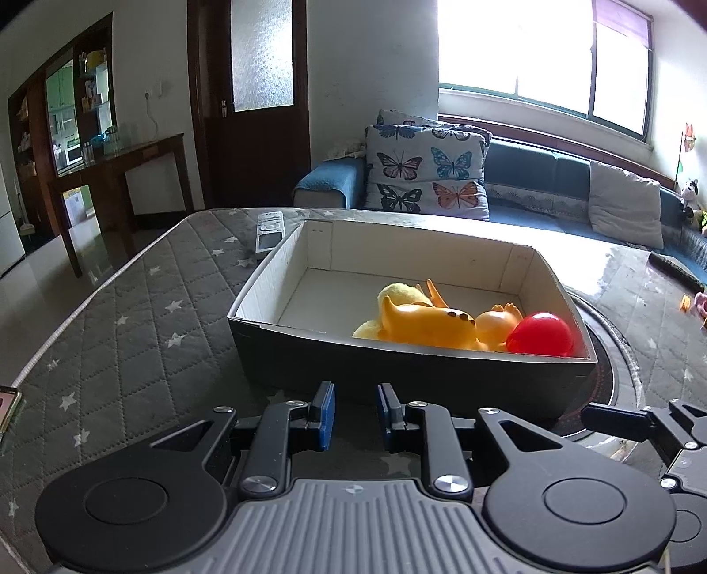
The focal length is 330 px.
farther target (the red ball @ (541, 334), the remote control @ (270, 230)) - the remote control
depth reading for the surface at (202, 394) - 10.3 inches
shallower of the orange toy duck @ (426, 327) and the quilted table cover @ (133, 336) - the orange toy duck
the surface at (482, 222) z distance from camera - 23.1 inches
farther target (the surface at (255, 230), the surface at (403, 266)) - the surface at (255, 230)
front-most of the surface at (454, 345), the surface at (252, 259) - the surface at (454, 345)
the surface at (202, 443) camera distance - 2.8 inches
